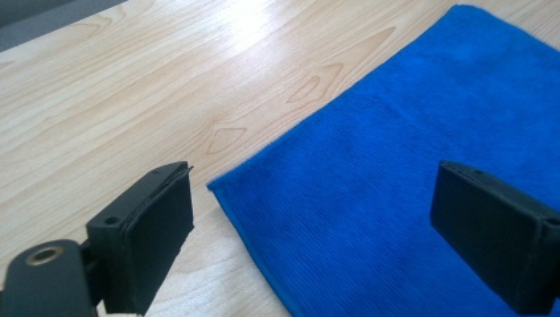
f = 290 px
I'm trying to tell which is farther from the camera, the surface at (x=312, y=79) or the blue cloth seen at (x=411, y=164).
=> surface at (x=312, y=79)
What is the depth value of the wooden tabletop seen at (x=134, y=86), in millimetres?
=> 217
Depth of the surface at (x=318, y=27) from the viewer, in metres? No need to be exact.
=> 0.26
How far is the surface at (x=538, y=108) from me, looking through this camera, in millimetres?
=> 214
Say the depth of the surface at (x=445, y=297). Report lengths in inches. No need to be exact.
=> 6
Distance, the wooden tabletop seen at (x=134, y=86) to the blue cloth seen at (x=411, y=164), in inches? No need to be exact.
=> 8
